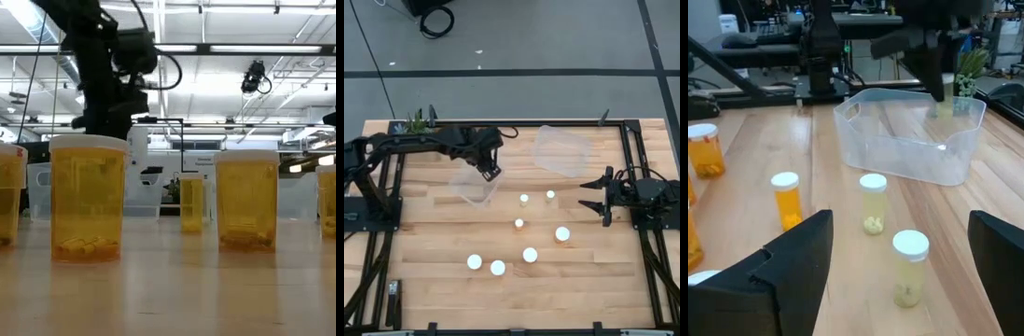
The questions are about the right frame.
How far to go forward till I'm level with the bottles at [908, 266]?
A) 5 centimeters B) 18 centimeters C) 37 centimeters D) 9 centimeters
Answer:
D) 9 centimeters
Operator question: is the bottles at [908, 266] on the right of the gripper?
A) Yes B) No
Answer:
A) Yes
